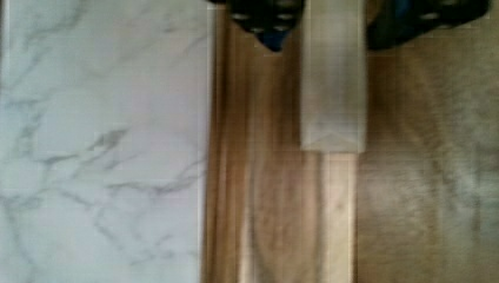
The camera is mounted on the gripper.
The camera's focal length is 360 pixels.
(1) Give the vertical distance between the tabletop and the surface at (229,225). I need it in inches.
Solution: ~0.0 inches
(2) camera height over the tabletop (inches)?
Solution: ~8.4 inches
